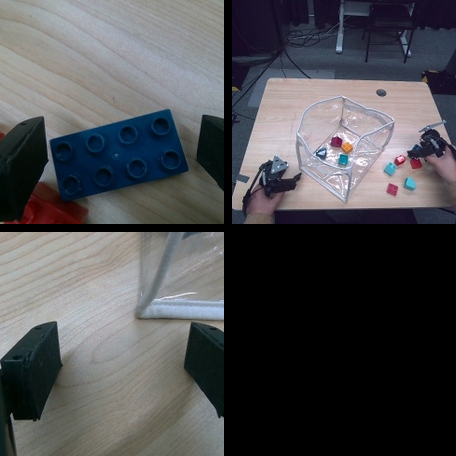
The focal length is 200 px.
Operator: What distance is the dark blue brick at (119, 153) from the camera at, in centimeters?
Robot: 9.8
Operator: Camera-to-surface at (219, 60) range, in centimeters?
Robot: 11.4
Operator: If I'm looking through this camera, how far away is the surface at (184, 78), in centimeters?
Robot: 11.4
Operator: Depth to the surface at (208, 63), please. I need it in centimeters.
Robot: 11.4
